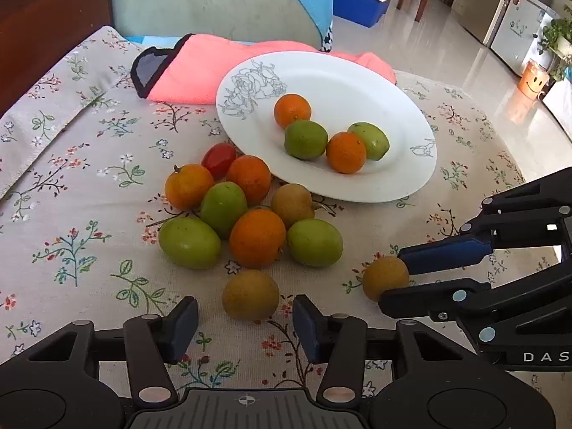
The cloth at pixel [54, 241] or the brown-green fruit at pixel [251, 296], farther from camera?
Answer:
cloth
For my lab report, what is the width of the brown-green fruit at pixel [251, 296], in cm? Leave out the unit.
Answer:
2.9
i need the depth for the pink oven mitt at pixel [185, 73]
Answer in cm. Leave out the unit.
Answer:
27.1
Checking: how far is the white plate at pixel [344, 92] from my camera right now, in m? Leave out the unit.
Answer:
0.292
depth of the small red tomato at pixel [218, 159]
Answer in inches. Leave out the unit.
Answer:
8.4
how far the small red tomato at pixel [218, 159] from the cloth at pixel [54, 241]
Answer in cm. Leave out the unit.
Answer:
12.7
